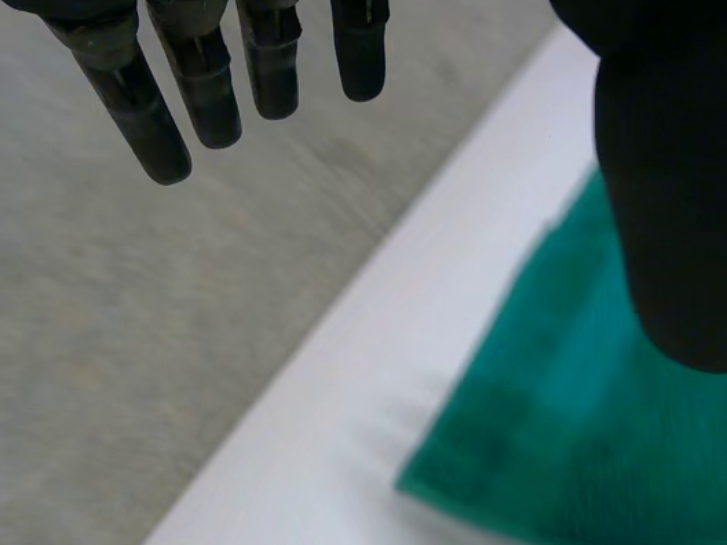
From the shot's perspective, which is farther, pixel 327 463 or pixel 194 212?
pixel 194 212

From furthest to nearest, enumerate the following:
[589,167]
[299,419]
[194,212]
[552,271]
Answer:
[194,212], [299,419], [589,167], [552,271]

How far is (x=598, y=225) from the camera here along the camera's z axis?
341 millimetres

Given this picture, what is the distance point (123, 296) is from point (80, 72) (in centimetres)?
21.0

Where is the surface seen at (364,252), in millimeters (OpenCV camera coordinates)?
(1, -23, 631)

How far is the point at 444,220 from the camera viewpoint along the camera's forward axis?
542 millimetres

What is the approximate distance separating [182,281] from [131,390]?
11.7 cm

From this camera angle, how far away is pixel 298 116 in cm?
59.7

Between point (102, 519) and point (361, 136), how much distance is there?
48.1 centimetres

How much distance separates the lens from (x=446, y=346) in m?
0.368

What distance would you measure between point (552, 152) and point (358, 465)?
12.05 inches

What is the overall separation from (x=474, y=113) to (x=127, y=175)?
0.418 meters

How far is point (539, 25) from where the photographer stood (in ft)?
2.411

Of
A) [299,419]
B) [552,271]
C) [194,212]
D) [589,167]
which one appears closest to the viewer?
[552,271]

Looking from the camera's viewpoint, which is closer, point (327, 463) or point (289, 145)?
point (327, 463)

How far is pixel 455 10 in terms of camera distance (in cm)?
67.9

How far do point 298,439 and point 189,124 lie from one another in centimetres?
32.6

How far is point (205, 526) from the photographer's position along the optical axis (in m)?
0.453

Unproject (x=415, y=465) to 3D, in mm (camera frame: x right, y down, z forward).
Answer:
(30, 111, 304)

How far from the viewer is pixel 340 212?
61.7 centimetres

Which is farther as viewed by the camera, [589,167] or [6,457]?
[6,457]

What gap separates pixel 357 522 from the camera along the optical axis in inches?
12.00

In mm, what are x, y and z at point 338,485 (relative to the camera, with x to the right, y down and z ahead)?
(-17, 139, 347)
